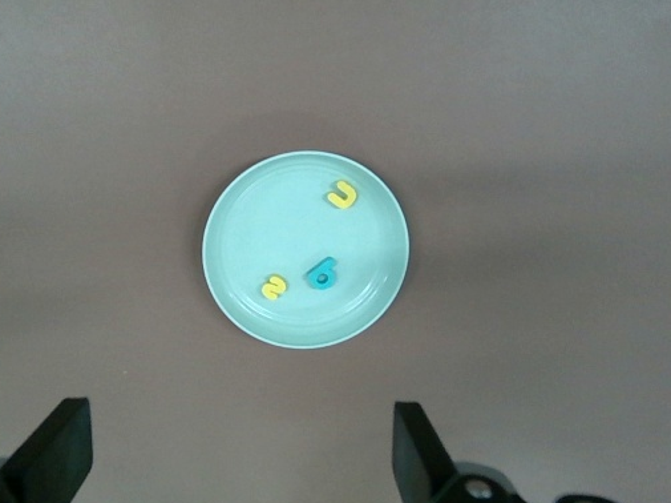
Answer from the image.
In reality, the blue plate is 20 centimeters wide.
